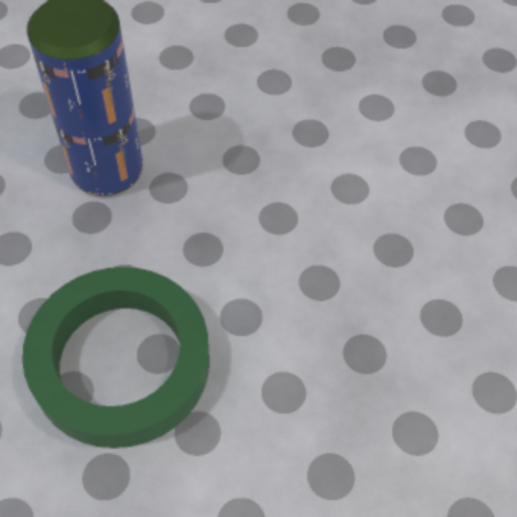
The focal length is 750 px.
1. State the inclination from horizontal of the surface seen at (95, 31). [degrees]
1
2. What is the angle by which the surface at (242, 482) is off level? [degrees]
0
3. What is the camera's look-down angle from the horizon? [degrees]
58
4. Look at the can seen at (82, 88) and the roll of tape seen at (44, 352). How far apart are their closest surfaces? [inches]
2.8
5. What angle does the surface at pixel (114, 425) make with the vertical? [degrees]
90
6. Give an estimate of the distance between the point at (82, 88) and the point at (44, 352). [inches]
6.1
